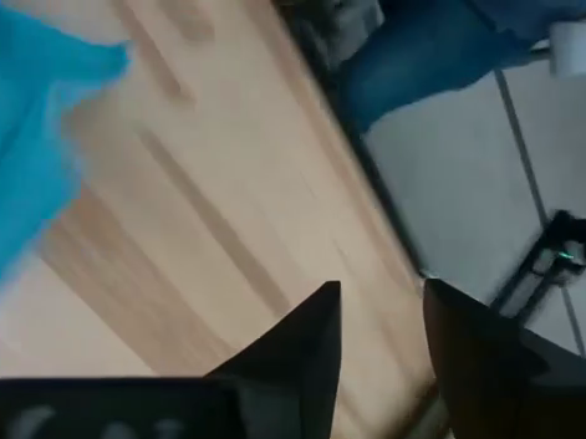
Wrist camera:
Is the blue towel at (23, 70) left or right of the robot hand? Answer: left
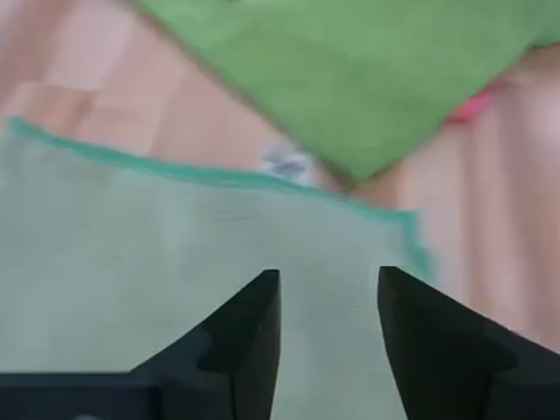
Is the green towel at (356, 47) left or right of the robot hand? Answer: right
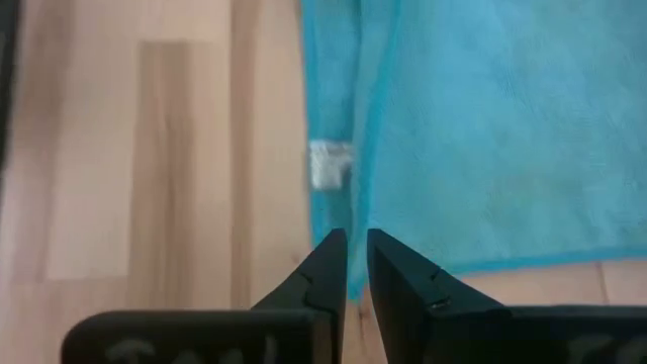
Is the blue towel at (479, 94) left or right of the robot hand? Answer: right
